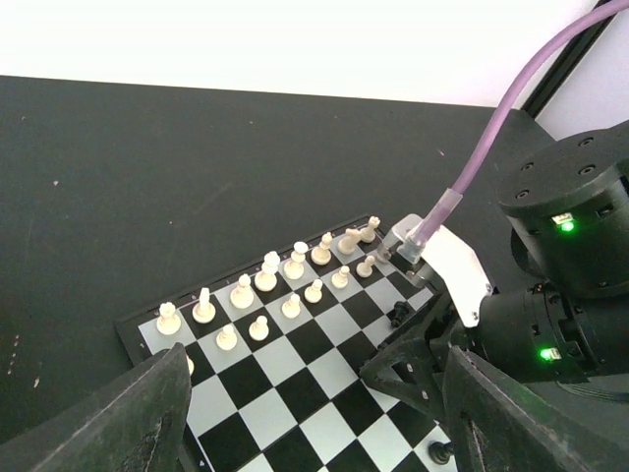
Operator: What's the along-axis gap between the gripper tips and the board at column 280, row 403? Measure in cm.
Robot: Approximately 13.2 centimetres.
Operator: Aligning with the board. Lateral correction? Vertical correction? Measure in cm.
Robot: 2.9 centimetres left and 16.3 centimetres down, roughly.
